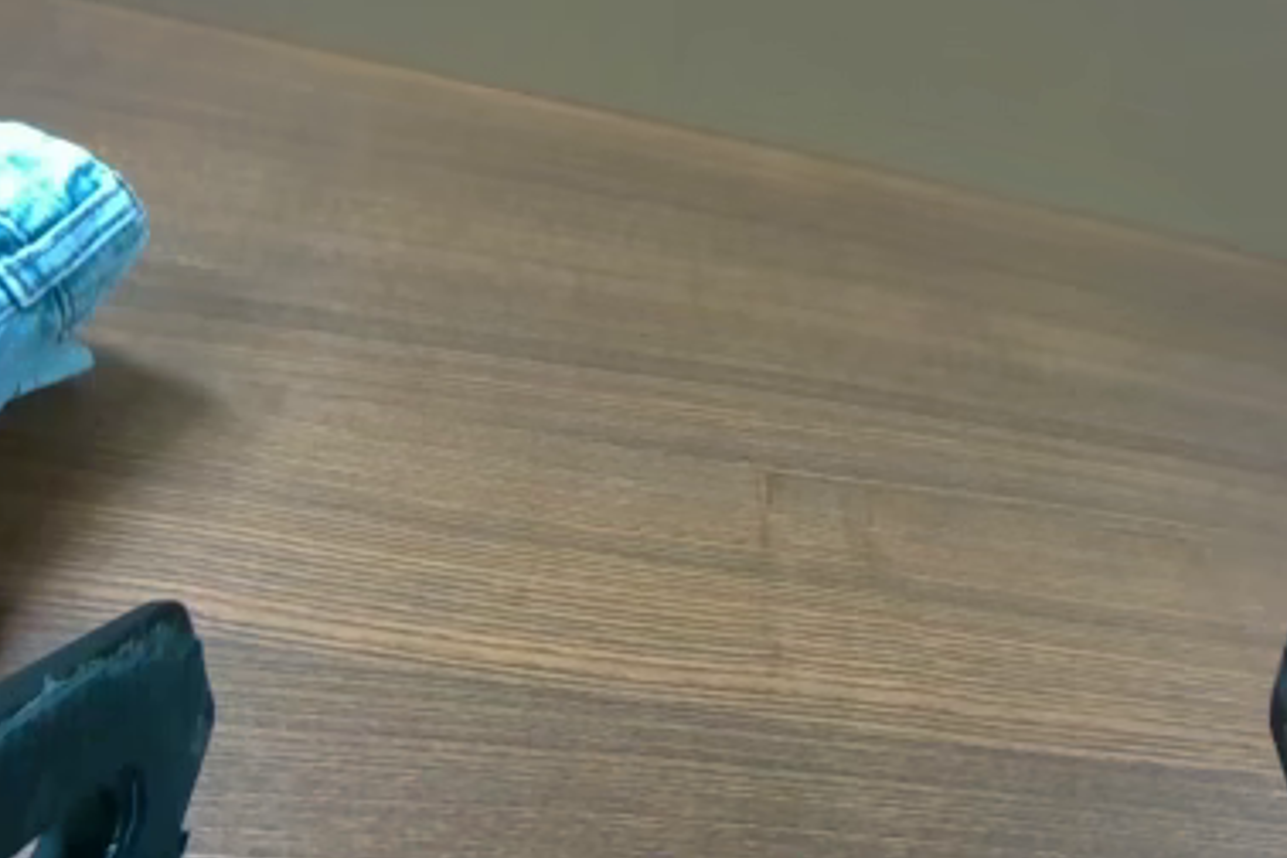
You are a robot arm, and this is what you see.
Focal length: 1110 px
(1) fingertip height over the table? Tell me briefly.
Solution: I'd estimate 173 mm.
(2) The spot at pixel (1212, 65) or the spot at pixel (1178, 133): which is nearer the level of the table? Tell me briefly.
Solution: The spot at pixel (1178, 133) is lower.
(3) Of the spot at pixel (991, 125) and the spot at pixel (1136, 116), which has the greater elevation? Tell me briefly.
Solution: The spot at pixel (1136, 116) is higher.
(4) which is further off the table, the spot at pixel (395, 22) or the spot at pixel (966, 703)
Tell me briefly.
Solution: The spot at pixel (395, 22) is higher.
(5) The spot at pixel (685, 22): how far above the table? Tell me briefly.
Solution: Its height is 59 mm.
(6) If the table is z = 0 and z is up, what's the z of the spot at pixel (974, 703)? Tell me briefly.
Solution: It's 0 mm up.
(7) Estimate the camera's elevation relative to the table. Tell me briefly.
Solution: It's 248 mm up.
